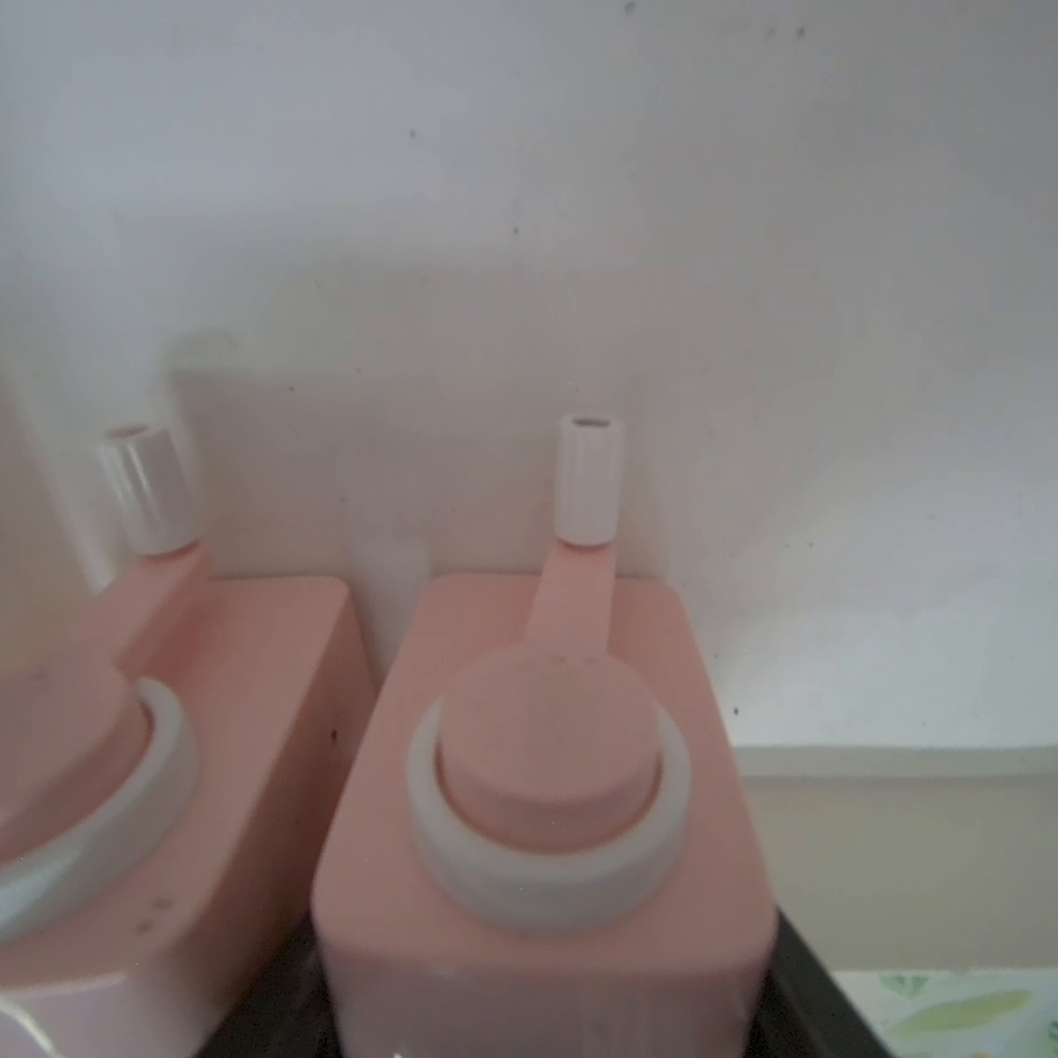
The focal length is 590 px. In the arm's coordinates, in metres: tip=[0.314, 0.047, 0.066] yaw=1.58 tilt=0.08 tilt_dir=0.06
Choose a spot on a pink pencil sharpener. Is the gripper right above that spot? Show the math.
Pink pencil sharpener: at (62, 887)
Where the gripper would land: (541, 656)
Error right in the picture ≈ -0.057 m
Error up in the picture ≈ 0.025 m (measured in the arm's xy plane; from this camera angle, the point appears below the landing spot)
Picture right, in the arm's axes = (cos(yaw), sin(yaw)) = (cos(1.58), sin(1.58)) = (-0.009, 1.000)
Picture up, in the arm's axes = (-sin(yaw), cos(yaw)) = (-1.000, -0.009)
Move = error right × picture right + error up × picture up = -0.057 × (-0.009, 1.000) + 0.025 × (-1.000, -0.009) = (-0.024, -0.057) m
Target = tip + move = (0.314, 0.047) + (-0.024, -0.057) = (0.290, -0.010) m
Length of the move = √((-0.024)² + (-0.057)²) = 0.062 m
Lined up (within 0.02 m)? 0.062 ≥ 0.02, so no
